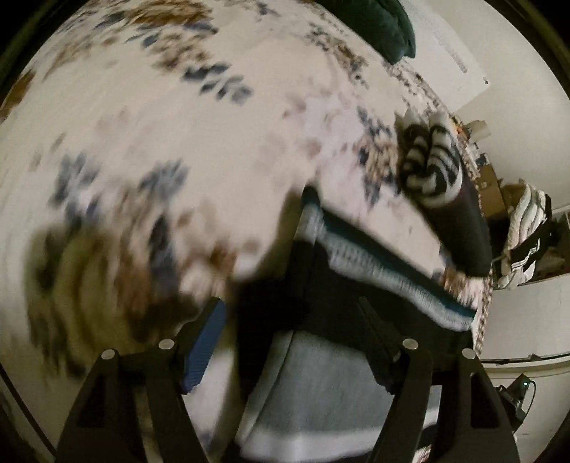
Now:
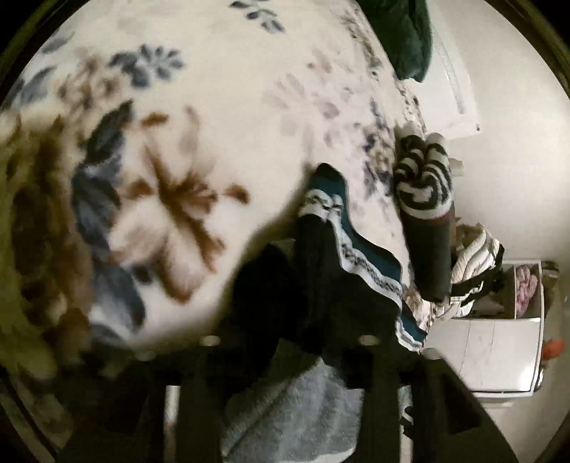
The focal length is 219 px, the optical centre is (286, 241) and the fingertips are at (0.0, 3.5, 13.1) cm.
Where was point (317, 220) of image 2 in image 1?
[307, 248]
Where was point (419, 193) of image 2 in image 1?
[426, 184]
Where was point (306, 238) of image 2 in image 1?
[300, 266]
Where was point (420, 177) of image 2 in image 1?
[426, 166]
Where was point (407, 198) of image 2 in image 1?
[418, 190]
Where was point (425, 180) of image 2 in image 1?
[428, 169]
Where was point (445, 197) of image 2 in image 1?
[453, 180]
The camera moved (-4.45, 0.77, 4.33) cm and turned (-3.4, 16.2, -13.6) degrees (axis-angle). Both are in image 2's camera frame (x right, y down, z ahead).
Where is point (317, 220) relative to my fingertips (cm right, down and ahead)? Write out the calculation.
Match in image 1: (307, 248)
Lens distortion: small
Without the rotation = (307, 248) rotated by (3.4, -16.2, 13.6) degrees = (244, 232)
Disparity in x = 244 - 317 = -73 px
Pixels from centre = 244 - 286 = -42 px
Depth = (focal length · move right - pixels from centre · move ahead) / disparity = (219 · (-4.45) - (-42) · 4.33) / (-73) = (-974.55 - (-181.86)) / (-73) = -792.69 / (-73) = 10.9 cm
Right of the camera = (x - centre x) · depth / focal length = (317 - 286) · 10.9 / 219 = 1.5 cm
Down from the camera = (y - centre y) · depth / focal length = (220 - 241) · 10.9 / 219 = -1.0 cm
From the fingertips = (right, down, depth) - fingertips = (1.5, -1.0, 10.9) - (0.0, 3.5, 13.1) = (1.5, -4.5, -2.2) cm
Between the fingers? no
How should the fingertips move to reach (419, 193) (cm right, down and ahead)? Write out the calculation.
Match in image 1: (426, 184)
Lens distortion: too large to triangulate
Depth by eye ≈ 24.4 cm
Right of the camera ≈ 17.5 cm
Down from the camera ≈ -6.3 cm
From the fingertips = (right, down, depth) - fingertips = (17.5, -6.3, 24.4) - (0.0, 3.5, 13.1) = (17.5, -9.8, 11.3) cm
Between the fingers? no
